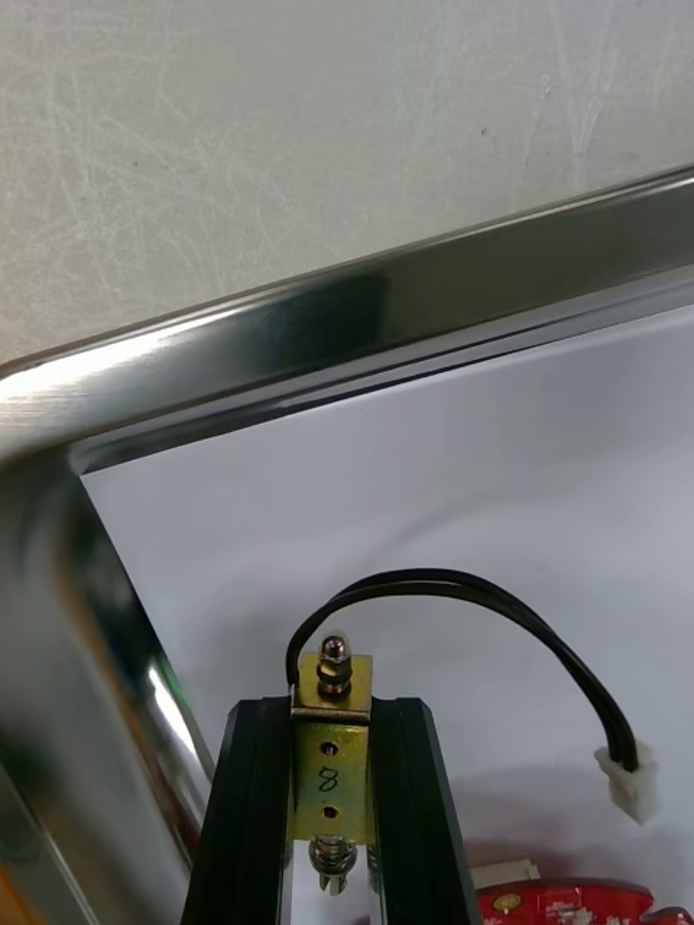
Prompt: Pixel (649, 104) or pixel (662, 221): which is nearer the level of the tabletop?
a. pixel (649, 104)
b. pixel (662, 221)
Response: a

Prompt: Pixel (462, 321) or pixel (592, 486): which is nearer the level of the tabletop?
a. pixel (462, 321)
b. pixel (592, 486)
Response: b

